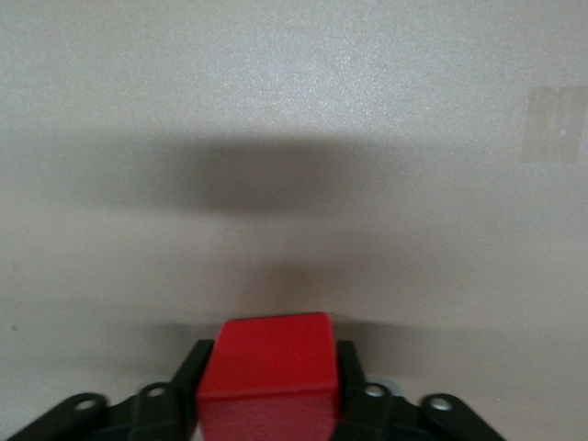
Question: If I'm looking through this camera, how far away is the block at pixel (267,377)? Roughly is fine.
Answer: 13 centimeters.

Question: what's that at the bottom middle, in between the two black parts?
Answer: a red block

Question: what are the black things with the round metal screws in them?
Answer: they look like the fingers of the gripper.

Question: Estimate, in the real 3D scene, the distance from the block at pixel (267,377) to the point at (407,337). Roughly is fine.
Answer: 7 centimeters.

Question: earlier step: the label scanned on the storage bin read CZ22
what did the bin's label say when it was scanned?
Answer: the bin's label said CZ22.

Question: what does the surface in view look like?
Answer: it's a plain, pale grey surface with a slight sheen and some soft shadows on it.

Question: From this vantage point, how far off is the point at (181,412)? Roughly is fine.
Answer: 12 centimeters.

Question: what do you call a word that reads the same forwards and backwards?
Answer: a palindrome

